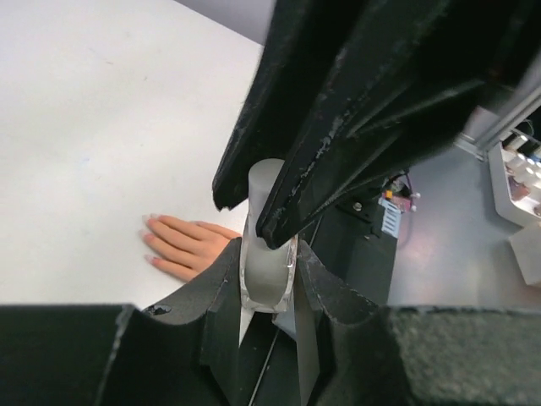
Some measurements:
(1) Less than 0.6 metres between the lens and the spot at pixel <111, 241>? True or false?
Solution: true
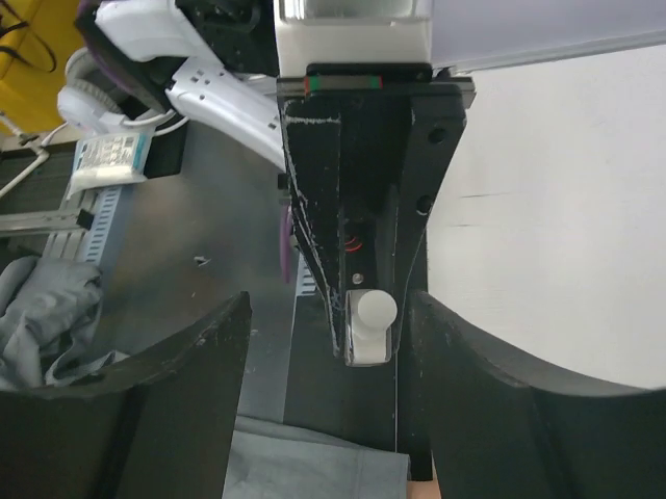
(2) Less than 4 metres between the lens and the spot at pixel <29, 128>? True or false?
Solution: true
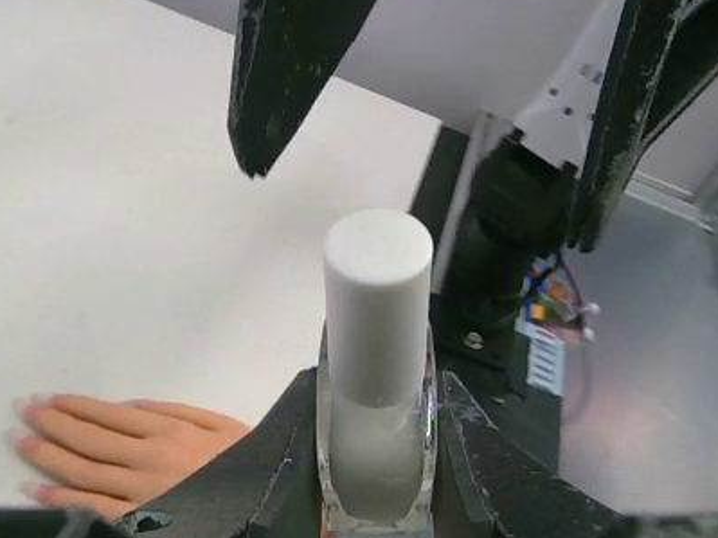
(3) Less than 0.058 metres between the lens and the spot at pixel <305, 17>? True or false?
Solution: false
